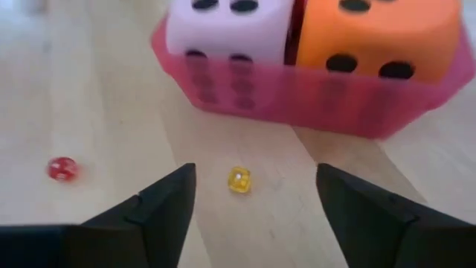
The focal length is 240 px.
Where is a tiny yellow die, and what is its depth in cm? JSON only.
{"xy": [238, 179], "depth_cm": 16.8}
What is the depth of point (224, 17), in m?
0.141
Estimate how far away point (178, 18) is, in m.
0.149
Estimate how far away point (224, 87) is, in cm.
16.8
